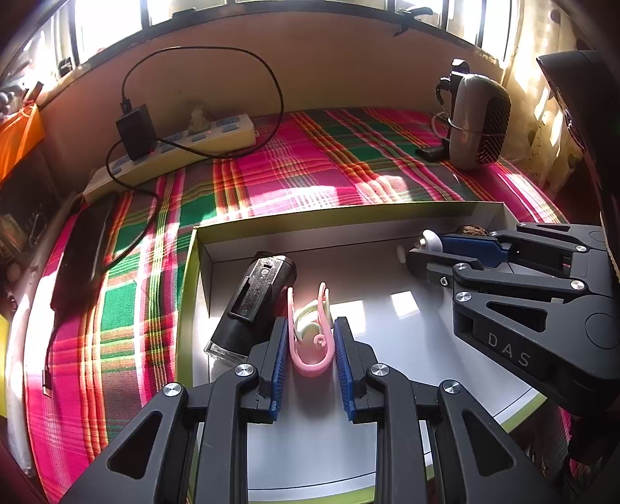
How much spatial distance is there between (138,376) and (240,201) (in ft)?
0.529

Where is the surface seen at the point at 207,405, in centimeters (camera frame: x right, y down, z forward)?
(-3.3, 4.6, 6.2)

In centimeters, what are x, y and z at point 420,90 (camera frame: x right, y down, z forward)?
(23.6, -37.0, 36.9)

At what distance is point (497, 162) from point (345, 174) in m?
0.311

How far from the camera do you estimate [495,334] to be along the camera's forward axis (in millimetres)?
62

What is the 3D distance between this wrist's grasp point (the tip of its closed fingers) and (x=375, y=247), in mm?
74

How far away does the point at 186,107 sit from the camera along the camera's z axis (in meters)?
0.290

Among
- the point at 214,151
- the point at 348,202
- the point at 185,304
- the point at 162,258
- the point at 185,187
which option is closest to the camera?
the point at 185,304

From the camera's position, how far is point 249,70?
0.916ft

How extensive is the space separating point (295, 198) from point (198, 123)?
19.6cm

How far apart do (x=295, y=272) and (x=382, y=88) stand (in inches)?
17.23

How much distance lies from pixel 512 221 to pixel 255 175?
0.245 metres

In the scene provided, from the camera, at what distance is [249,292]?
0.119m

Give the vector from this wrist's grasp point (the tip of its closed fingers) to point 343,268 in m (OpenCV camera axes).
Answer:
(0.022, -0.032, 0.023)

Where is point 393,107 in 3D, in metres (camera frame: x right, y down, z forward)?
(0.175, -0.325, 0.398)

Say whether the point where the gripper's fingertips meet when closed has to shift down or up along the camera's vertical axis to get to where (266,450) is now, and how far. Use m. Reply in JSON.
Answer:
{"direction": "down", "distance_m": 0.057}

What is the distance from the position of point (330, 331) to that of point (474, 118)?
0.898 ft

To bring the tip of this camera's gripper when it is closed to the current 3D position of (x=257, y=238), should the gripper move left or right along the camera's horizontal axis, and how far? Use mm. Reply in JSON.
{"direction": "left", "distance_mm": 32}

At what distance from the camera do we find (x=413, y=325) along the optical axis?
5.14 inches

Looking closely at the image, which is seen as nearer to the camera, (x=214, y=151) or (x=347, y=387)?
(x=347, y=387)

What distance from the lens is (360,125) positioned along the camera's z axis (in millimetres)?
320

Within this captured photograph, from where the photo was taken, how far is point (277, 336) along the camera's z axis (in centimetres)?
9.9

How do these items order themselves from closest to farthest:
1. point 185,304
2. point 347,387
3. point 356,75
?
point 347,387 → point 185,304 → point 356,75

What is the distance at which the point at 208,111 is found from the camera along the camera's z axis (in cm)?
31.0

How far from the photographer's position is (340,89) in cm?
34.8

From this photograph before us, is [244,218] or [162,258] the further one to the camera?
[162,258]

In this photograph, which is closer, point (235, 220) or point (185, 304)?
point (185, 304)
